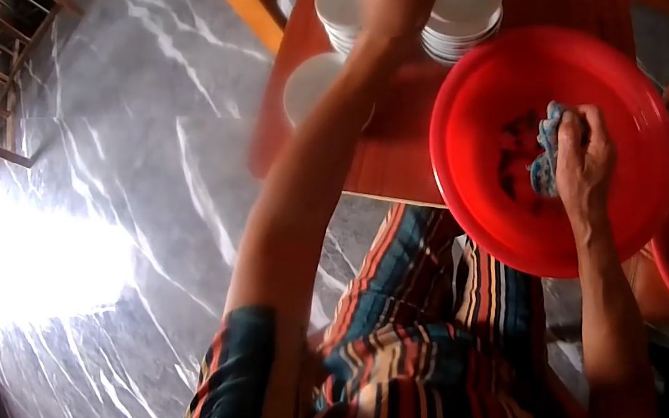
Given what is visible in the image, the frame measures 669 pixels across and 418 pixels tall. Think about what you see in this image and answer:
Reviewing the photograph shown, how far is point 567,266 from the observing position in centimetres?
33.6

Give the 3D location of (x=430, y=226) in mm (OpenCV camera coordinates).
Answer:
(138, 25, 544)

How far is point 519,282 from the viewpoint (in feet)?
1.604

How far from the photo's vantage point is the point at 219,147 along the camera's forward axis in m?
1.170

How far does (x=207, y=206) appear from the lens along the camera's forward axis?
3.787 ft

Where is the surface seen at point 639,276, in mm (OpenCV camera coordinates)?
(531, 128, 518)

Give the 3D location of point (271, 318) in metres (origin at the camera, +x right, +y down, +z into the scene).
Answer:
(-0.045, 0.073, 0.252)

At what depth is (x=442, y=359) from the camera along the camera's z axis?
439 millimetres

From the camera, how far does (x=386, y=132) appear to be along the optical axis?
52.8 cm

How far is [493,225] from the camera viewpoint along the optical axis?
374 mm

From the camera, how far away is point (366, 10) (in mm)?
309

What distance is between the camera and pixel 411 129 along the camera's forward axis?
0.525m
